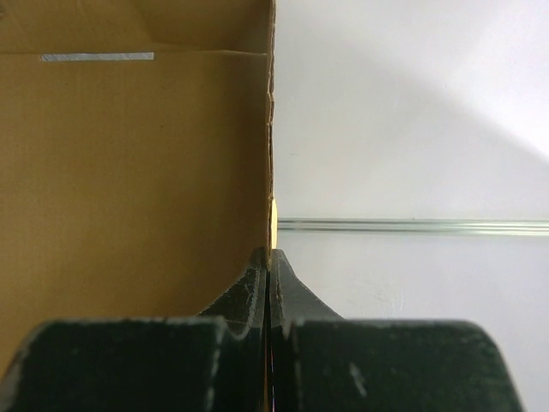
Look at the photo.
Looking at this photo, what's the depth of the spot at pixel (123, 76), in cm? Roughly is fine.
About 18 centimeters.

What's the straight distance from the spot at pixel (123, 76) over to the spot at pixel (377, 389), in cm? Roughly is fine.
About 19 centimeters.

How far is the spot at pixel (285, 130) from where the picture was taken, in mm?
About 761 millimeters.

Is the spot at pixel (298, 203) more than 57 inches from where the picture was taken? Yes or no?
No.

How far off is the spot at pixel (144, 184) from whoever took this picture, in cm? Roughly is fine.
About 18 centimeters.

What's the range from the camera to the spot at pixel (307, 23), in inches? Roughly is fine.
About 24 inches.

